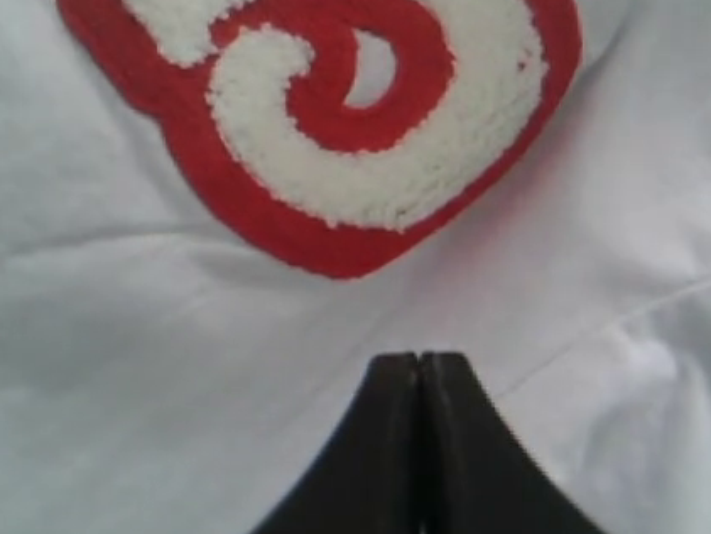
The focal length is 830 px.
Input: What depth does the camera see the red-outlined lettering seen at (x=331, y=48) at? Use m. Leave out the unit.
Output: 0.158
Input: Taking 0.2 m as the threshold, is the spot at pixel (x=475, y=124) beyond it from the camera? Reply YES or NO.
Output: NO
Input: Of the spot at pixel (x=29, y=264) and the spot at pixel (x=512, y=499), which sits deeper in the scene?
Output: spot at pixel (x=29, y=264)
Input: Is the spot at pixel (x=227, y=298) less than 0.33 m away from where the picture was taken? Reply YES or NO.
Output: YES
